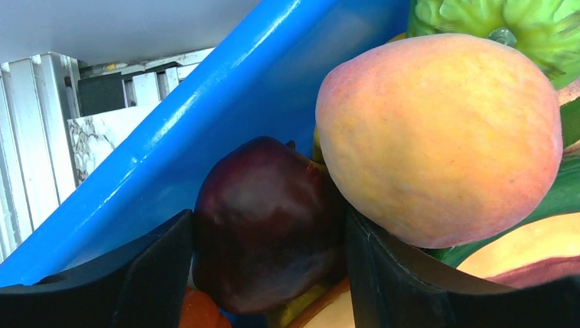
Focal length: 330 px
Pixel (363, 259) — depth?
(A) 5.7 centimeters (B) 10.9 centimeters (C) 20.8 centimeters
(B)
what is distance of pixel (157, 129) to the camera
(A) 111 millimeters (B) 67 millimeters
(A)
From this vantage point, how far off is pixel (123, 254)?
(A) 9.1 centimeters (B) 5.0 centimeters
(A)
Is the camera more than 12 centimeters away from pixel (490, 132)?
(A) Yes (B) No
(B)
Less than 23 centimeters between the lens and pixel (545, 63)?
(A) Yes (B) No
(A)
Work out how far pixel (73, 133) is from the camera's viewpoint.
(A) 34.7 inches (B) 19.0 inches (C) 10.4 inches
(C)
